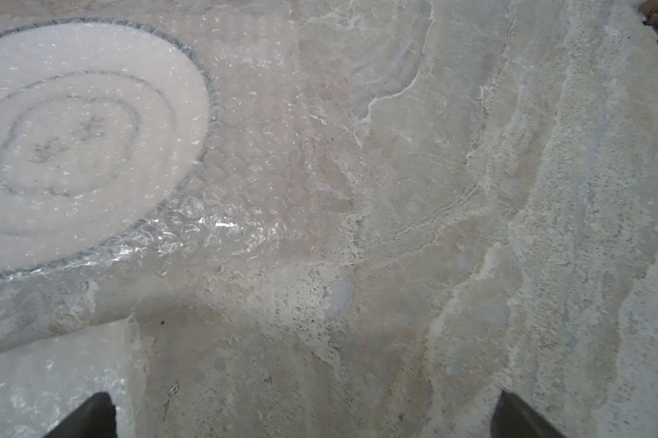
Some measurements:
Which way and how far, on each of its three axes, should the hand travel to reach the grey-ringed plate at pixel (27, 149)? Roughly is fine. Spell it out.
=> sixteen centimetres to the left / one centimetre up / fourteen centimetres forward
